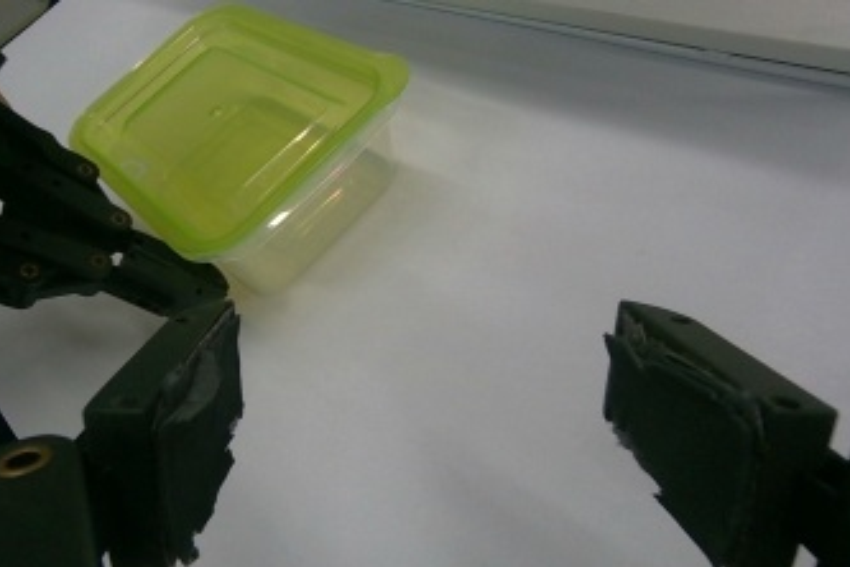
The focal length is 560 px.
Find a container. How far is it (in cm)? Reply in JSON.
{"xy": [233, 136], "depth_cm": 23.1}
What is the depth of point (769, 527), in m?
0.07
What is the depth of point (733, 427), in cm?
6.8
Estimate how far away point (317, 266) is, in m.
0.24
